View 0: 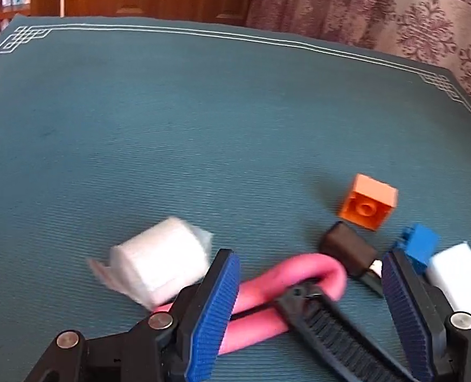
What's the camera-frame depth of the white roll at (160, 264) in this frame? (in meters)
0.156m
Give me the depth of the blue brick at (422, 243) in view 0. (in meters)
0.187m
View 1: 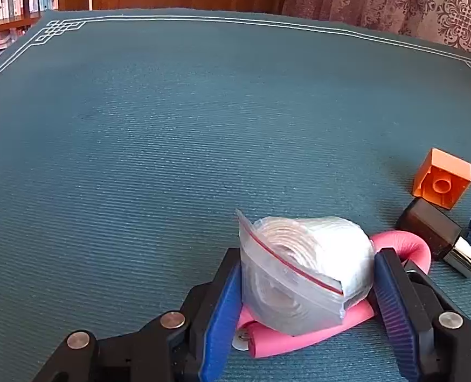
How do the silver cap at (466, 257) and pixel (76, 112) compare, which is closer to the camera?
the silver cap at (466, 257)
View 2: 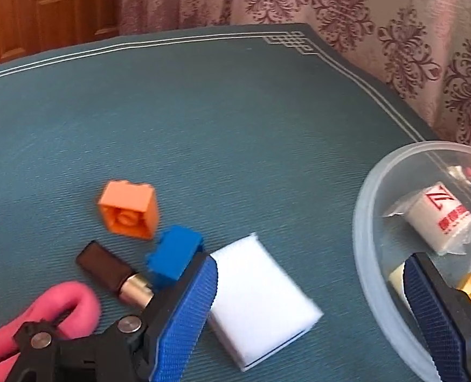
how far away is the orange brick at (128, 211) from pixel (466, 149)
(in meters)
0.271m
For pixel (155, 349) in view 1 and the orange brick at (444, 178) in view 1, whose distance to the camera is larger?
the orange brick at (444, 178) in view 1
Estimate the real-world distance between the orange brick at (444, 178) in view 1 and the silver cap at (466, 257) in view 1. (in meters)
0.056m
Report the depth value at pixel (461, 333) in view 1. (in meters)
0.061m
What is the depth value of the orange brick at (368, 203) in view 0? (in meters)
0.216m
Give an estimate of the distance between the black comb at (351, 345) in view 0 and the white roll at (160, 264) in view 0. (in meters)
0.104m
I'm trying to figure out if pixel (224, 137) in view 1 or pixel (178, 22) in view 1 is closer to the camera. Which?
pixel (224, 137) in view 1
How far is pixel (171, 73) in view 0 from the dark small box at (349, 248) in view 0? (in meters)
0.257m
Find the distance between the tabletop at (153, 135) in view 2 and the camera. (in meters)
0.284m
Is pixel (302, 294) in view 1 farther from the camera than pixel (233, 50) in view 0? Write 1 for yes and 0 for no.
0
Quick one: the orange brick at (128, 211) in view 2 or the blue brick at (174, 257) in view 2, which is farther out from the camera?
the orange brick
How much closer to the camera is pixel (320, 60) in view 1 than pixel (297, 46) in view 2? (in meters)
0.117m
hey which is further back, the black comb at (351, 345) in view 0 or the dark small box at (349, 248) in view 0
the dark small box
